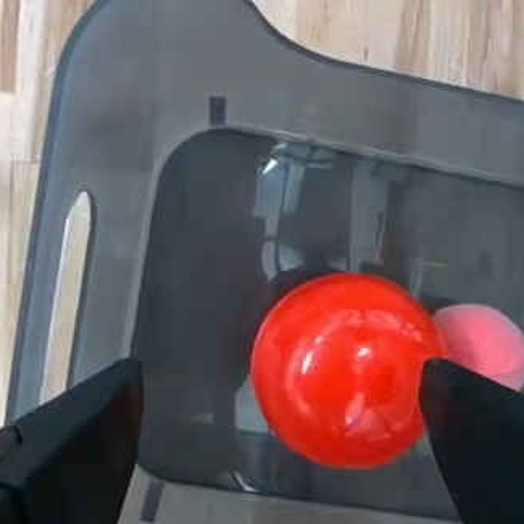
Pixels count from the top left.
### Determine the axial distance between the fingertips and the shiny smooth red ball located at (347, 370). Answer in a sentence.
Along the gripper's pointing direction, the shiny smooth red ball located at (347, 370) lies ahead of the fingertips by 2.3cm.

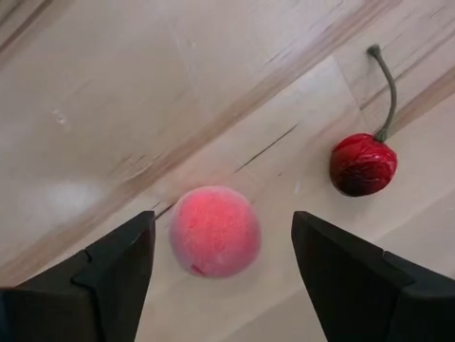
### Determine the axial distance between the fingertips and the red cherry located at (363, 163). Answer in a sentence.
Along the gripper's pointing direction, the red cherry located at (363, 163) lies ahead of the fingertips by 0.8cm.

